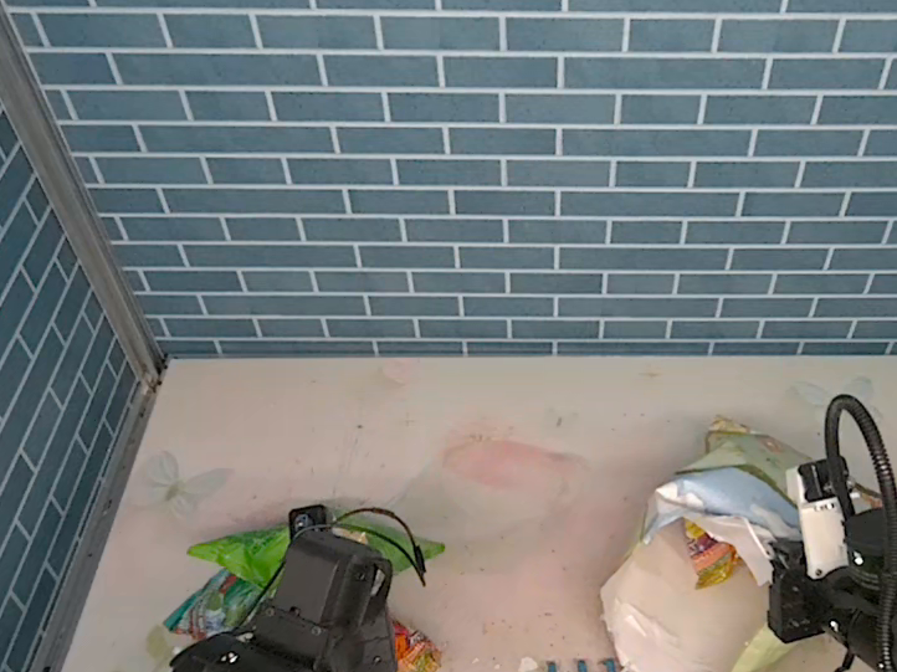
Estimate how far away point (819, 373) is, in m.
1.241
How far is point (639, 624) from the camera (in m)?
0.957
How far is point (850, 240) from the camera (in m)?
1.137
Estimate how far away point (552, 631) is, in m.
0.984
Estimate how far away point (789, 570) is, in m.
0.726
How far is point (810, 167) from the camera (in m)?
1.055
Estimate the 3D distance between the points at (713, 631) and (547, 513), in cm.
23.8
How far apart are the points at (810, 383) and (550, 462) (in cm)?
37.7
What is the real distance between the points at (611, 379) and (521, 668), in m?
0.443
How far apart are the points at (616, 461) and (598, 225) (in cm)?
29.4
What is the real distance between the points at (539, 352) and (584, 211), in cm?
22.2
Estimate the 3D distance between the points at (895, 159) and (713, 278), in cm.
25.4
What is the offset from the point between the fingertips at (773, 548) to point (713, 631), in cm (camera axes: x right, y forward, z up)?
-2.7, 15.5, -10.8
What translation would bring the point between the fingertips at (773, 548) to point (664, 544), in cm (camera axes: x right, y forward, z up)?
-7.5, 20.1, -1.9
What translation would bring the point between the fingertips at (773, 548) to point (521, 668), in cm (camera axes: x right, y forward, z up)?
-23.4, 12.1, -14.0
